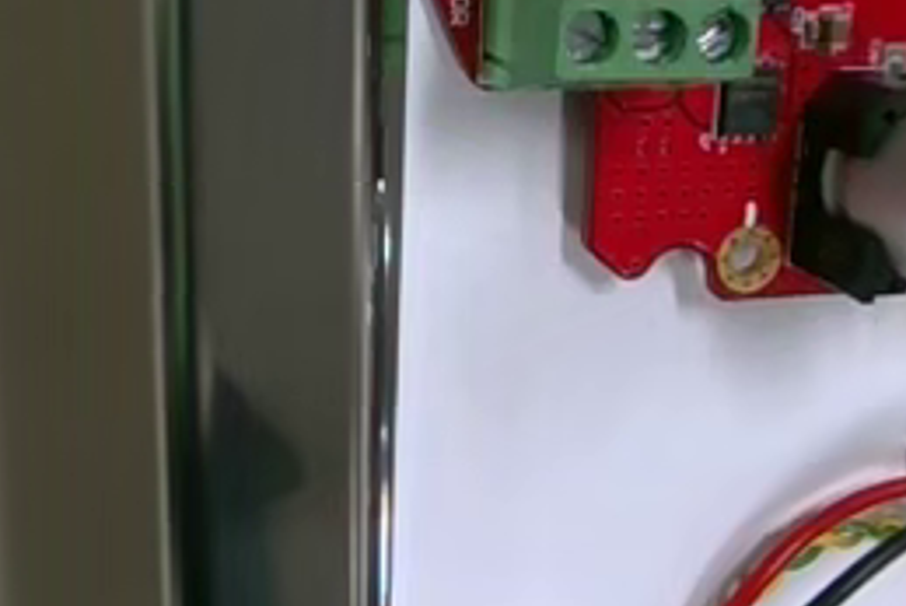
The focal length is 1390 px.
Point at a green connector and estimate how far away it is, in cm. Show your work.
Pixel: (533, 15)
Opposite edges: (484, 21), (757, 21)
Apparent size = 757 − 484 = 273 px
Real size ≈ 2.2 cm
Distance = focal length × real size ÷ apparent size = 1390 × 2.2 ÷ 273 = 11.2 cm
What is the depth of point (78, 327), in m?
0.11
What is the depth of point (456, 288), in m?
0.12
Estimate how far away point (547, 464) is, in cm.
13.2
